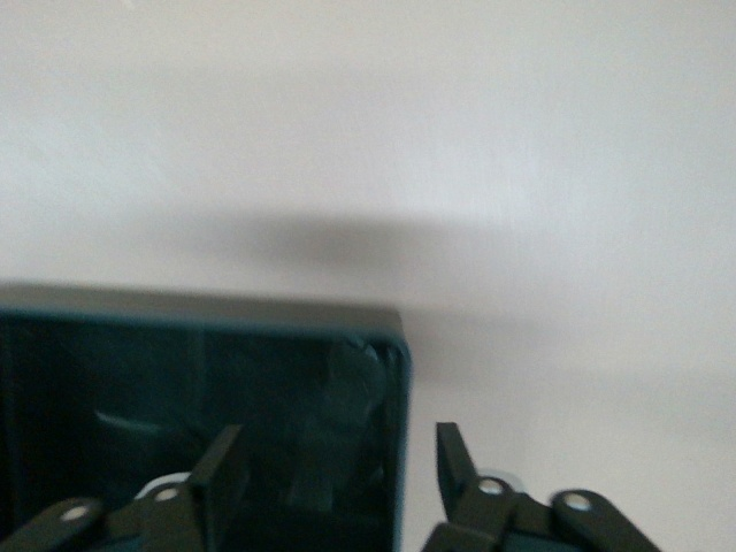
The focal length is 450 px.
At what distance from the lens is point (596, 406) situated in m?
0.302

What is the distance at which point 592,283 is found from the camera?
0.293 m

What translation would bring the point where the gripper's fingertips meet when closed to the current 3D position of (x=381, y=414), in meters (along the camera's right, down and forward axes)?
(0.018, 0.032, 0.134)

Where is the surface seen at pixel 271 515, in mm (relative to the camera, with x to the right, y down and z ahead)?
(-71, 171, 317)

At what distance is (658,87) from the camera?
27.3cm

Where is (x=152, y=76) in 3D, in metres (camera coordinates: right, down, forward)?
(-0.152, -0.140, 0.307)

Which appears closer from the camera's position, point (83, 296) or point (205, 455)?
point (205, 455)

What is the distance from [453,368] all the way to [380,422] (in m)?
0.063

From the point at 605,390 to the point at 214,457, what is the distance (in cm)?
26.7

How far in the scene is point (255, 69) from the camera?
0.980 ft

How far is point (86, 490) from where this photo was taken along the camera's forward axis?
1.067ft

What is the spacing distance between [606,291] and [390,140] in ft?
0.571

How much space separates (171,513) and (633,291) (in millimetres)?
292

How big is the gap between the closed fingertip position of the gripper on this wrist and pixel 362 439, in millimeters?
147

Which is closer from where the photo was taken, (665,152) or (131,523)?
(131,523)

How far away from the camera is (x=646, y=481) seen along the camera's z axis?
30.5cm

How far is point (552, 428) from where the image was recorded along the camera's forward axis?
0.307 meters

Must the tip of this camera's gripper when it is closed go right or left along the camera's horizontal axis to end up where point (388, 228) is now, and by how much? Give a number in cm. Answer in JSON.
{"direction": "right", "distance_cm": 2.2}

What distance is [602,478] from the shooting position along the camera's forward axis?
30.8 centimetres

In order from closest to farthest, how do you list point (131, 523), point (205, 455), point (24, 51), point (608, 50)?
point (131, 523), point (205, 455), point (608, 50), point (24, 51)

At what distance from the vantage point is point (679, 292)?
0.942ft

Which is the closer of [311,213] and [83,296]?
[311,213]

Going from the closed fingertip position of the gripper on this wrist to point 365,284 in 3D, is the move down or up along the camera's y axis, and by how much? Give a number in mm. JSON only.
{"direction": "up", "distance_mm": 55}

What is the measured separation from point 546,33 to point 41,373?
1.377ft

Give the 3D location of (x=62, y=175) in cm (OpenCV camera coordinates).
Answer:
(-22.6, -7.5, 32.3)

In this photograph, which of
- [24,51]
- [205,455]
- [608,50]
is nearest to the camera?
[205,455]

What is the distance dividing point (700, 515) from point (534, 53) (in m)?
0.330
